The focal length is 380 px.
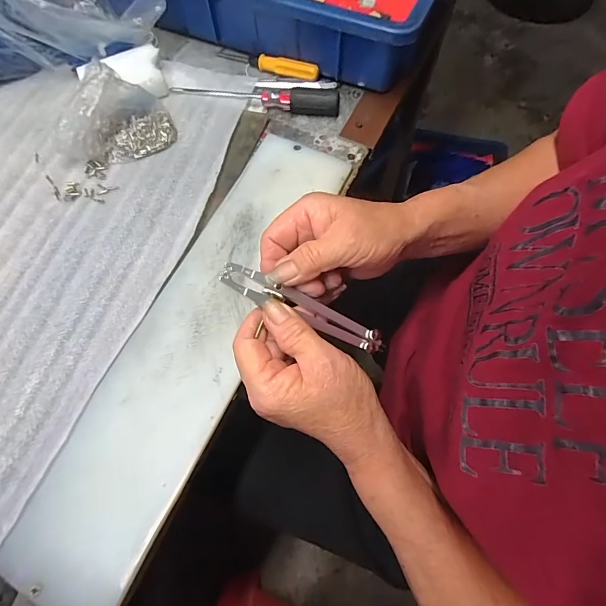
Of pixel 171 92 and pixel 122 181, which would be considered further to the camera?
pixel 171 92

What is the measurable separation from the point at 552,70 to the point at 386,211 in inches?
67.32

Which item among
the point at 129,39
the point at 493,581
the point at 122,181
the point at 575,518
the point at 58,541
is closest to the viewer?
the point at 575,518

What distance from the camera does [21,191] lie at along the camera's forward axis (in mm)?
354

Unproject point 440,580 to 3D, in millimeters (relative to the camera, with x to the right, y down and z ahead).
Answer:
(74, 151, 206)

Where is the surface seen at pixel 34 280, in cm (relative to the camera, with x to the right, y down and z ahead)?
(-22.8, -1.9, 32.0)

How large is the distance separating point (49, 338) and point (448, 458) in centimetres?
30.6

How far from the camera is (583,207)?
20.5 centimetres

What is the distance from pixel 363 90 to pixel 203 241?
0.25 meters

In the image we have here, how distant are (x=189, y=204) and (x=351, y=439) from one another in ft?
0.83

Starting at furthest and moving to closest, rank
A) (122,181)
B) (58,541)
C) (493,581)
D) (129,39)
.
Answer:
(129,39), (122,181), (58,541), (493,581)

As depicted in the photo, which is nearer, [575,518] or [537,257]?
[575,518]

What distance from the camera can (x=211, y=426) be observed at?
271 mm

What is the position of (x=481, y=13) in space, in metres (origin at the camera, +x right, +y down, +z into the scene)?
(0.772, -1.258, 1.669)

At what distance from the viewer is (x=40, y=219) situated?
1.129ft

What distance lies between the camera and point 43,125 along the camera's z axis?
1.279ft

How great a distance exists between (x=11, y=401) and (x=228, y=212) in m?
0.23

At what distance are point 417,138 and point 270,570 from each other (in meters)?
1.24

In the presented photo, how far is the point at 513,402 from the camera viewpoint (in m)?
0.19

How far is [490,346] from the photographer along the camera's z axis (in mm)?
214

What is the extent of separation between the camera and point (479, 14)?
1.66 meters

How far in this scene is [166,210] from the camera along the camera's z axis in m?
0.35

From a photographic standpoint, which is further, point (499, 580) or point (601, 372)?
point (499, 580)
